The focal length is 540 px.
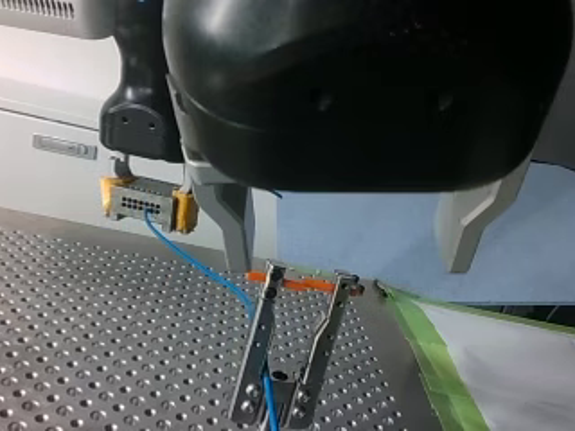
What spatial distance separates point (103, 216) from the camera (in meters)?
1.14

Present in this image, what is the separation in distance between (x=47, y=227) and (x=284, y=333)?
0.989 ft

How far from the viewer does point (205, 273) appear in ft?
1.96

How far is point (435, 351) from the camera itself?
54.4cm

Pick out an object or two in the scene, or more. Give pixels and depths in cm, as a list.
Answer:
- forked metal clip [257,343]: 19.0 cm

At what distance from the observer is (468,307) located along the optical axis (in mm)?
713

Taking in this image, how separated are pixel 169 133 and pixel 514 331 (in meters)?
0.51

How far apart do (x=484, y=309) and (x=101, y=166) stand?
0.78 metres

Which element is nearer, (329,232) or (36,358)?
(36,358)

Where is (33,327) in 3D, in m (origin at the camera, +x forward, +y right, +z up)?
(0.425, -0.195, -0.086)

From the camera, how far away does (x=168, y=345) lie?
44.0cm

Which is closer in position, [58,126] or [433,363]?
[433,363]

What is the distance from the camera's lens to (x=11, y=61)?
4.032ft

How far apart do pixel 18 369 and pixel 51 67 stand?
1021 millimetres

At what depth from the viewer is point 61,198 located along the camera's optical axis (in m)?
1.13

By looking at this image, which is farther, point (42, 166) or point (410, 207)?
point (42, 166)

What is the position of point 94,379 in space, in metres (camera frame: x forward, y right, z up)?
(0.378, -0.132, -0.113)

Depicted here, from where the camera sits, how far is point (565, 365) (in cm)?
59.4
